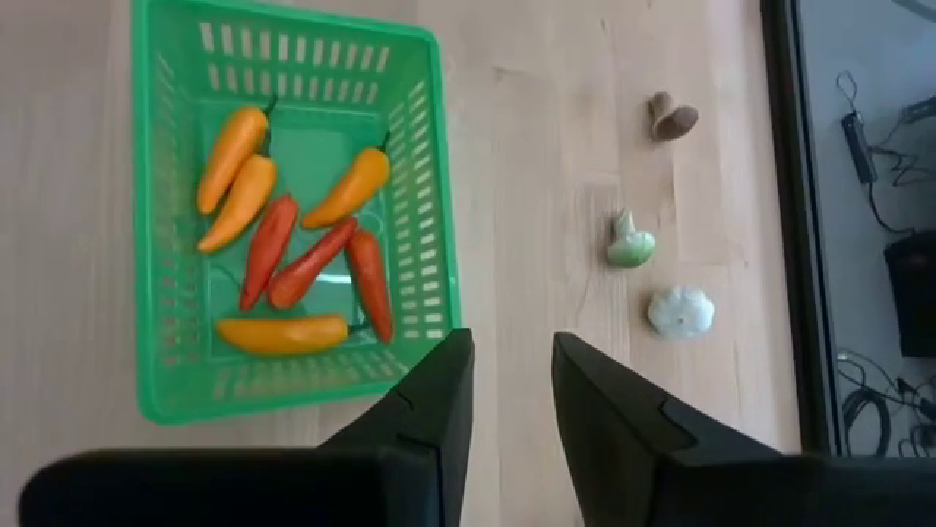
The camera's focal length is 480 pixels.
Side to side, the width of the brown-capped toy mushroom is about 1.1 inches.
From the orange pepper at (366, 177) to the brown-capped toy mushroom at (674, 117) it is 8.2 inches.
The orange pepper at (366, 177) lies at roughly 9.1 inches from the camera.
In this image, the depth of the brown-capped toy mushroom is roughly 12.2 inches.
